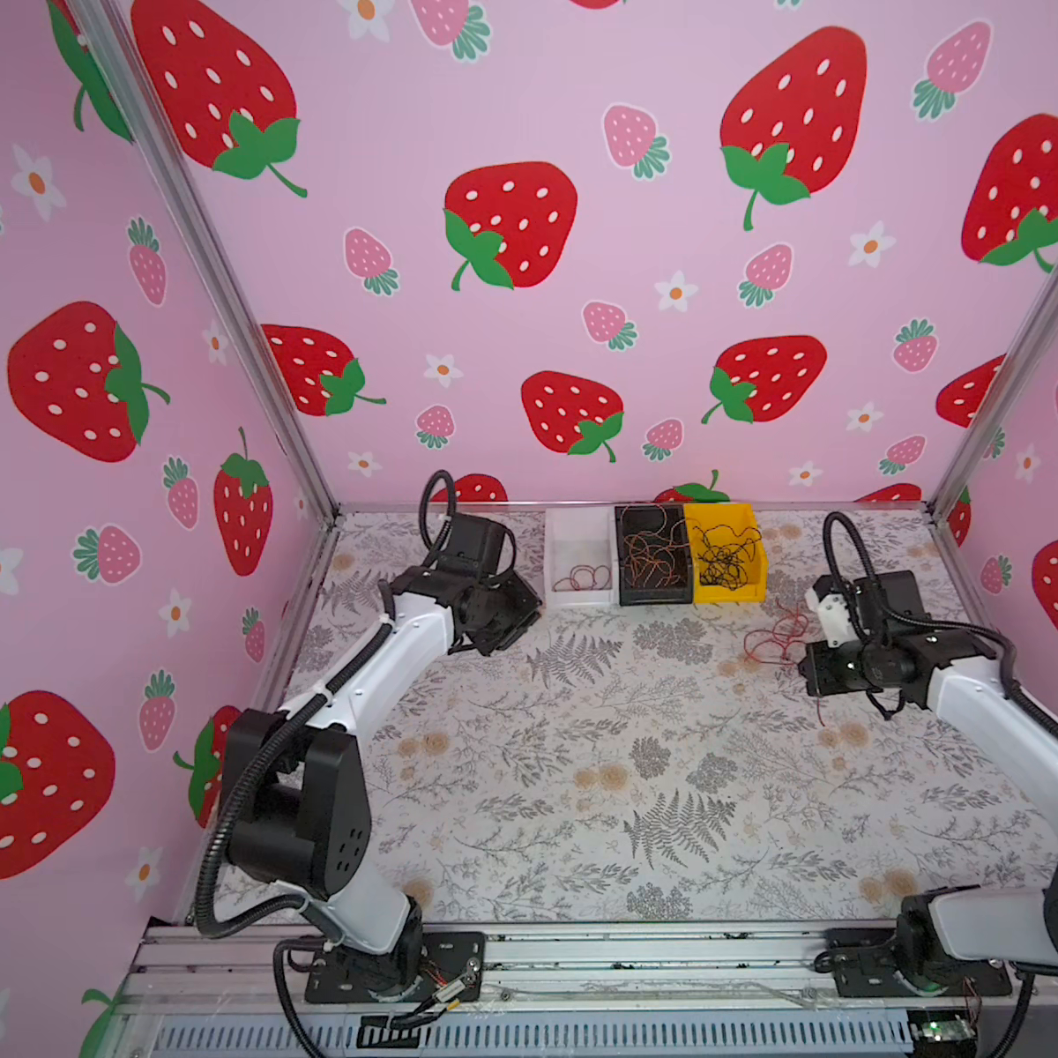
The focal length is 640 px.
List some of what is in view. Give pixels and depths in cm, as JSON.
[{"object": "red cable in white bin", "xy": [578, 577], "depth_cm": 111.1}, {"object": "black plastic storage bin", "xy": [651, 543], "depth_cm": 113.7}]
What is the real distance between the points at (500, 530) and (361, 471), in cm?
59.6
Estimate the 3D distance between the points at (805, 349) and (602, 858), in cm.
81.9
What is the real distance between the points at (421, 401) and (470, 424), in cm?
9.1
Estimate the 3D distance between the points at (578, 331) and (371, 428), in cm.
41.2
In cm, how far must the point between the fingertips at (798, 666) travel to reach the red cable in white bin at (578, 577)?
40.1
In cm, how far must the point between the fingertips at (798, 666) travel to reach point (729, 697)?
13.8
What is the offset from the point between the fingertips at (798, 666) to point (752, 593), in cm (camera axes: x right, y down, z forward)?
-2.1, -9.3, 17.8
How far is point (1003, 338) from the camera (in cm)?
101.7
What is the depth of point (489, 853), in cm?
84.0
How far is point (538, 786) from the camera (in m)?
0.899
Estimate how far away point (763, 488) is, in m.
1.252
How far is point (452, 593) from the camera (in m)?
0.626
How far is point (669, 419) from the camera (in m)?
1.131
